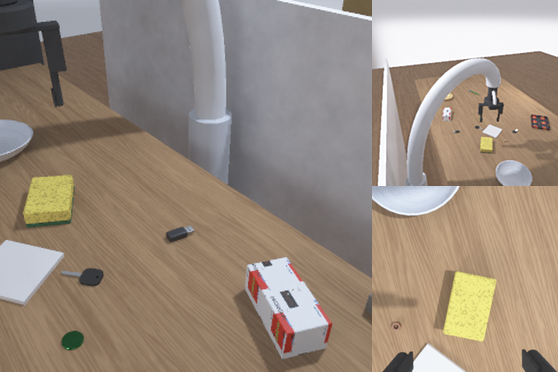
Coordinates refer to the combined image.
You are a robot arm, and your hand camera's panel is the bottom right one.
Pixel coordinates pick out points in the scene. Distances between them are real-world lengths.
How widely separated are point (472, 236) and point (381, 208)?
156 mm

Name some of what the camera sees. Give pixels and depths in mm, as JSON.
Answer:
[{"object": "nut", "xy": [394, 326], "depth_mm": 279}, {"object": "sponge", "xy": [469, 306], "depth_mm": 257}]

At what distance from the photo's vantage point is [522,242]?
11.13 inches

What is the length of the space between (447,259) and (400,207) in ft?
0.347

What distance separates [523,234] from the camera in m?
0.282

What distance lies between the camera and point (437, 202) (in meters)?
0.258

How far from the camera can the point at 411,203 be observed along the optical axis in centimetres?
26.6

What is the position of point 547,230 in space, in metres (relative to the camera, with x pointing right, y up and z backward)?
(0.137, 0.081, -0.283)

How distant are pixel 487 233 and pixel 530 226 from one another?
0.072 metres

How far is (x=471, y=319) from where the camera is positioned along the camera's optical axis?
0.258 metres

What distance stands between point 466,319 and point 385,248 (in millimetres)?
177

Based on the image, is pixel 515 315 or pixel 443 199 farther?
pixel 515 315

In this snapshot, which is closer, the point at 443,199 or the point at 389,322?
the point at 443,199

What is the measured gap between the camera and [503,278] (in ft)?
0.933

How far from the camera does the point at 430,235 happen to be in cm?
27.8

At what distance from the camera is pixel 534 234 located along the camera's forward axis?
0.927 feet

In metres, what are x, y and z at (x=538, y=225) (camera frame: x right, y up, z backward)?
(0.123, 0.088, -0.282)
